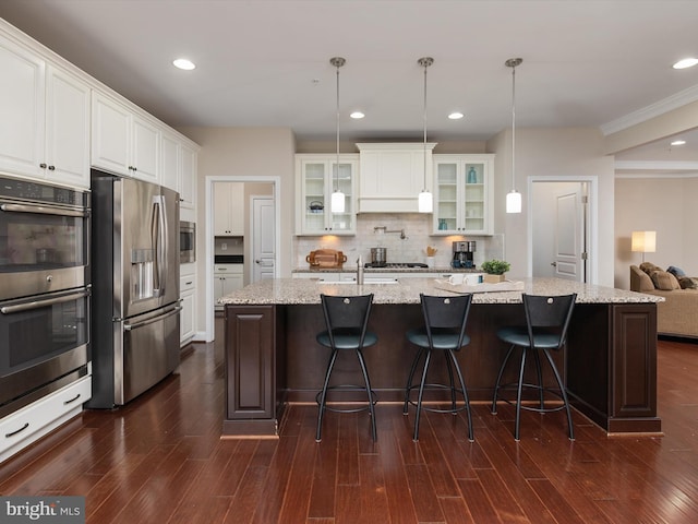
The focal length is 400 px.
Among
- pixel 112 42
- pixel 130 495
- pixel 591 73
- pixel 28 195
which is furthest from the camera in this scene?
pixel 591 73

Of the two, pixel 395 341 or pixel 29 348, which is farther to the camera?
pixel 395 341

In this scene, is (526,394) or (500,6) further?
(526,394)

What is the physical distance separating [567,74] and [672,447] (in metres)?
2.95

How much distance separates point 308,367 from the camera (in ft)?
10.2

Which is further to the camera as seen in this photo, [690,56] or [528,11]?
[690,56]

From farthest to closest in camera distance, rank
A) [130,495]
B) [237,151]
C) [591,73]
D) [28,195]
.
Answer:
[237,151], [591,73], [28,195], [130,495]

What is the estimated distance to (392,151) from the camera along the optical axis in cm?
530

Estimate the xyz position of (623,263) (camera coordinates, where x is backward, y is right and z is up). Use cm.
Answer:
(-727, 499, -3)

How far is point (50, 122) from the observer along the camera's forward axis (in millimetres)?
2533

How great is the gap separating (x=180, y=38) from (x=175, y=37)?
4 cm

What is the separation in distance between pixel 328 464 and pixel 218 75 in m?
3.22

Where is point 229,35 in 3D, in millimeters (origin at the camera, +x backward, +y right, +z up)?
(-2836, -848, 1607)

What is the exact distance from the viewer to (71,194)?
271 centimetres

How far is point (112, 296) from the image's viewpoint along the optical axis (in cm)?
301

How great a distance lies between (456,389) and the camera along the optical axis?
120 inches

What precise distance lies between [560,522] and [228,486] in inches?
62.0

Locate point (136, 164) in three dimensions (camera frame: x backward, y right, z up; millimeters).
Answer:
(-3648, -1937, 892)

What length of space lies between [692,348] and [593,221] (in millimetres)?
1847

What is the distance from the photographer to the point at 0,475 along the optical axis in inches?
83.9

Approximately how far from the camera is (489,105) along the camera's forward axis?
4234mm

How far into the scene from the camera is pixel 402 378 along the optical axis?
3.10m

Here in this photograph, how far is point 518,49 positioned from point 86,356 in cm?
391
